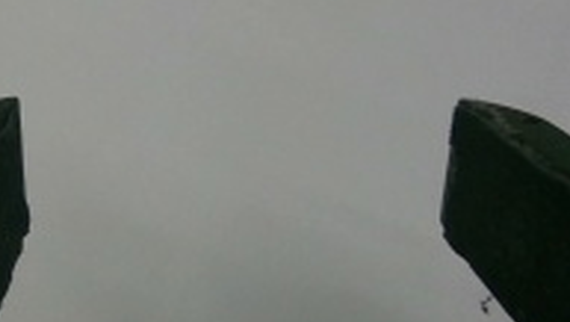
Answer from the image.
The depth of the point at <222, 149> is 0.205 m.
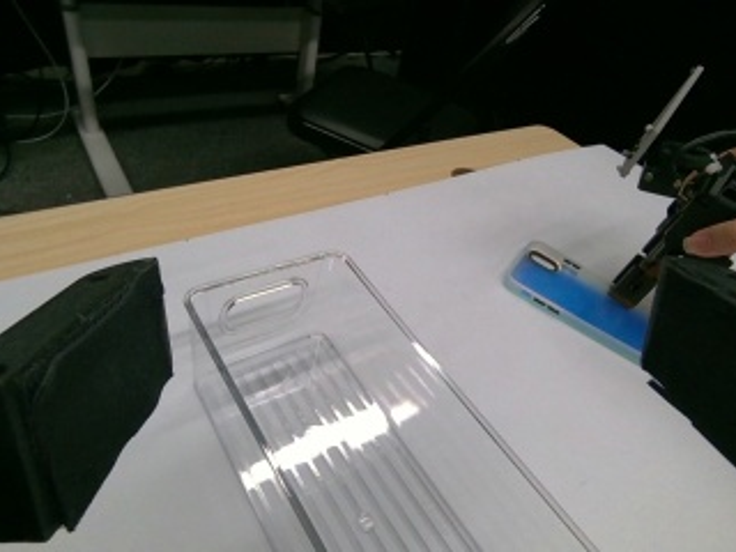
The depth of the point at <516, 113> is 1.303 m.
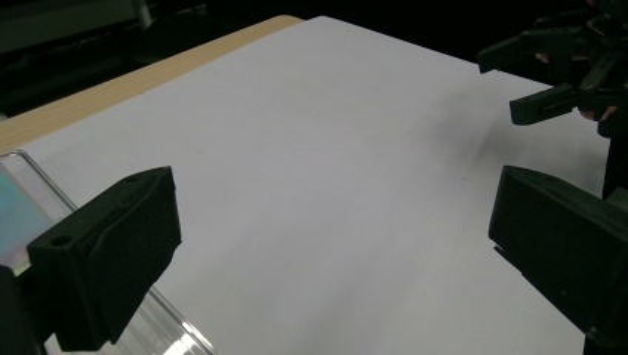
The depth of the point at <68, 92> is 1.463 m.
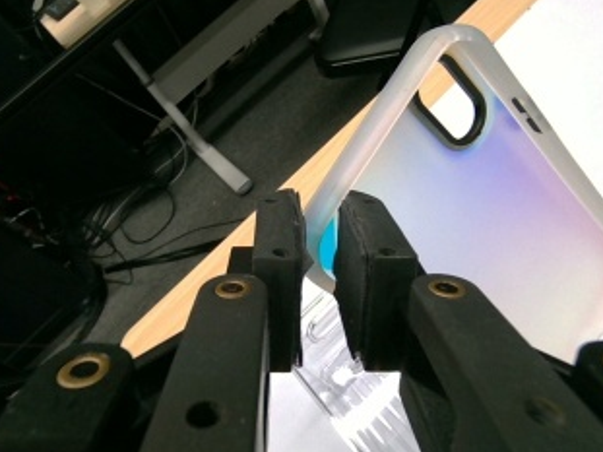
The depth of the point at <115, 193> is 1.759 m.
